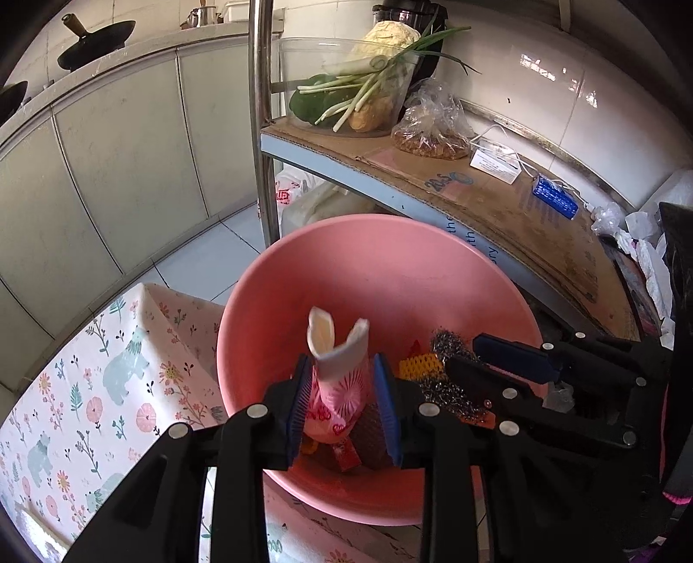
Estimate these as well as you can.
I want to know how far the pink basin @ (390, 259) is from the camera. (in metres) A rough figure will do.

I'd estimate 0.25 metres.

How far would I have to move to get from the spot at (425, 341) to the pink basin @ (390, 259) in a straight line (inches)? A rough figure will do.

About 5 inches, straight-line.

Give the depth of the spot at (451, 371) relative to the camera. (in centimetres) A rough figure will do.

The camera is 13 centimetres from the spot at (451, 371).

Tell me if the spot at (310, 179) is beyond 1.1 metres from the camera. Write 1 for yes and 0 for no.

0

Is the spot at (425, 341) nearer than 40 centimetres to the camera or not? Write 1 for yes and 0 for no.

1

